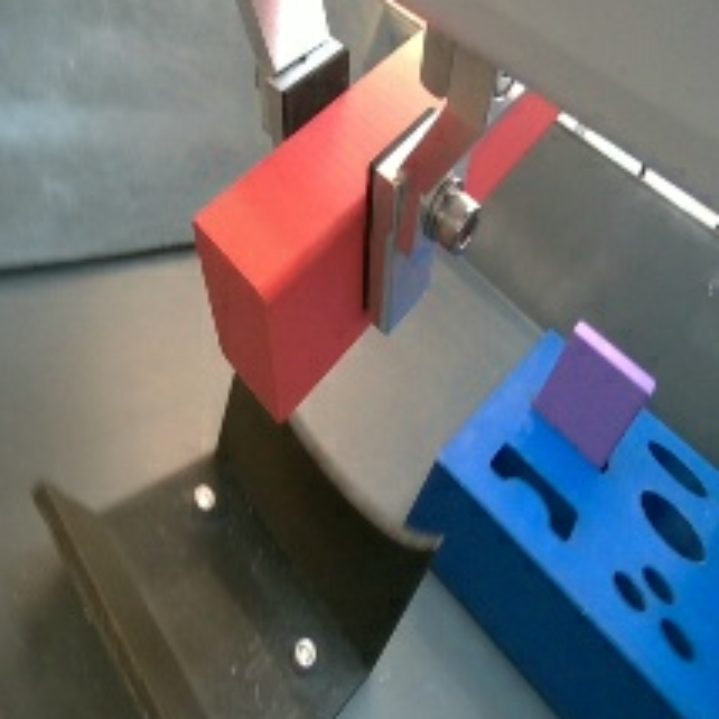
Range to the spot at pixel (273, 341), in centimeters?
Approximately 11.4 cm.
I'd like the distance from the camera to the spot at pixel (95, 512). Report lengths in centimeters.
Close to 24.2 cm.
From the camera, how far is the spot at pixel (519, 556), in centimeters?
Around 27.5 cm.
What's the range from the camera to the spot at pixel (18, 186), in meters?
Around 0.316 m.
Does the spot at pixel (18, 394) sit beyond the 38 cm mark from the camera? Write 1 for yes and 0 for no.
0
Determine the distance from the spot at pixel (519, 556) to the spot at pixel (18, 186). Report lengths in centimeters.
Around 34.0 cm.
